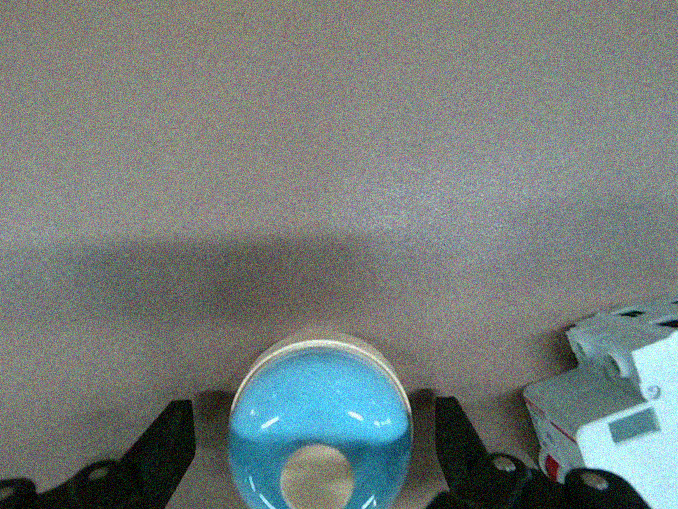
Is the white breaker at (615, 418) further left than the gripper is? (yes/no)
No.
